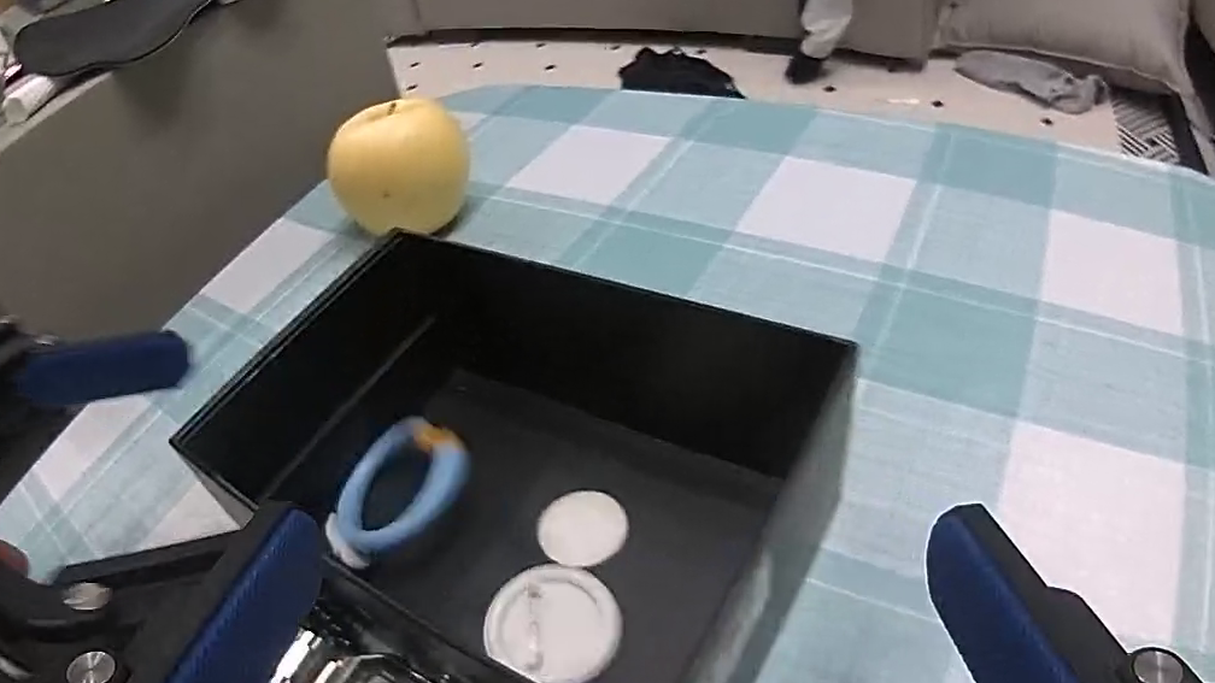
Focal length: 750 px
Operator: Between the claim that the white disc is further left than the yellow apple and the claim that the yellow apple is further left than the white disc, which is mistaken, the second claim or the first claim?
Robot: the first claim
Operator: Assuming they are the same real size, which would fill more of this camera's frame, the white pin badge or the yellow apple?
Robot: the white pin badge
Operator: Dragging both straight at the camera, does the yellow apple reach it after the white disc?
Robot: yes
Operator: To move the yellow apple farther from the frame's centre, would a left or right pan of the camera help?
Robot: right
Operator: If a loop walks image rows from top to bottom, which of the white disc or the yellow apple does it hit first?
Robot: the yellow apple
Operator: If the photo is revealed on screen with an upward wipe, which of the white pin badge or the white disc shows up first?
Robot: the white pin badge
